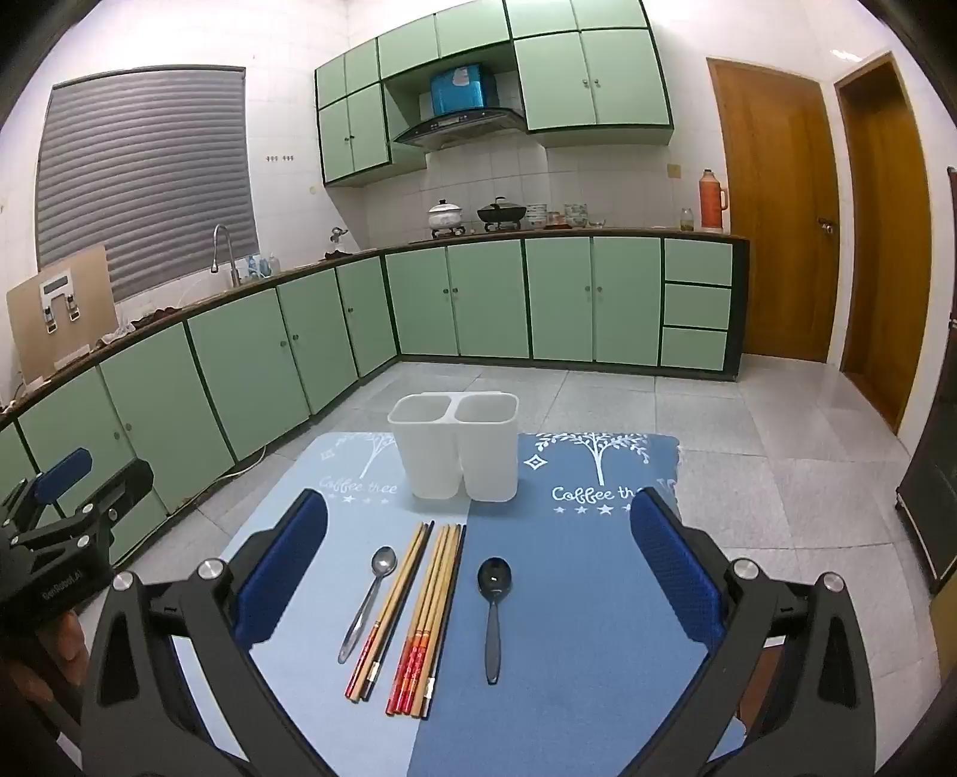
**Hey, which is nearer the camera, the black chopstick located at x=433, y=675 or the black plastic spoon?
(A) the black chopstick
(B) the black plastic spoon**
(A)

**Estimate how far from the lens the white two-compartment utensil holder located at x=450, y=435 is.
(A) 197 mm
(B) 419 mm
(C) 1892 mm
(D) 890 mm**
(B)

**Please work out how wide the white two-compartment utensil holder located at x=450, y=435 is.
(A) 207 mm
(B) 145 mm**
(B)

